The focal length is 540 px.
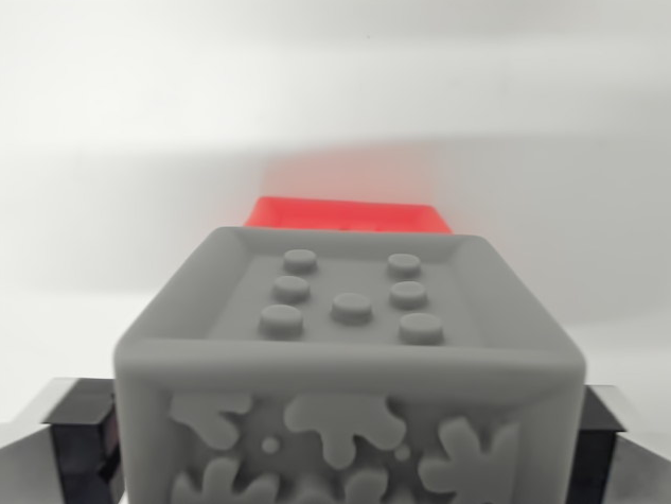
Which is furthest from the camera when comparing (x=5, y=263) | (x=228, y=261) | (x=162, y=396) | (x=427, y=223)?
(x=5, y=263)

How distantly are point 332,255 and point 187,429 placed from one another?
0.045m

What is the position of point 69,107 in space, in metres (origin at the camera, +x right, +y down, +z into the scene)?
(-0.077, -0.042, 0.159)

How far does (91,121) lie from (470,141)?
0.111 meters

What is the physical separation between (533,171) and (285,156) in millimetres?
74

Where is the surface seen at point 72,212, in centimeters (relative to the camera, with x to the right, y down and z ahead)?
(-8.1, -1.2, 16.8)

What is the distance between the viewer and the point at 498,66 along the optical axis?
5.92 inches

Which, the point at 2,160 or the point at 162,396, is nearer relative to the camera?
the point at 162,396

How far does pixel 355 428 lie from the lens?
66 mm

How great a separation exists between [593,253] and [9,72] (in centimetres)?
18.0

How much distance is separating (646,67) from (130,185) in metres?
0.152

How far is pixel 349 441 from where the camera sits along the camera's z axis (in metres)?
0.067

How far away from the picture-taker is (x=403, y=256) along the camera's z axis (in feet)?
0.325

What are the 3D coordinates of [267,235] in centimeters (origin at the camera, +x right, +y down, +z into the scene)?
(-1.3, -0.3, 10.5)

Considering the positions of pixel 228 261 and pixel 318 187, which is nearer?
pixel 228 261

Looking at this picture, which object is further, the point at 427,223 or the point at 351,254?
the point at 427,223

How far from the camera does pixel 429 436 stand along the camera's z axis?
0.067 meters

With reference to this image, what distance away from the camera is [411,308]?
83 mm

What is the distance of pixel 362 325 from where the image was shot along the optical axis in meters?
0.077

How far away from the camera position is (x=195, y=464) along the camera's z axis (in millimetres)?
69

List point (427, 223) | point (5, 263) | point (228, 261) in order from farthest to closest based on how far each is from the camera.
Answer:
point (5, 263) → point (427, 223) → point (228, 261)

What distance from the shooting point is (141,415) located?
6.7 centimetres

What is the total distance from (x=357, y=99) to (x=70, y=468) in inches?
4.51
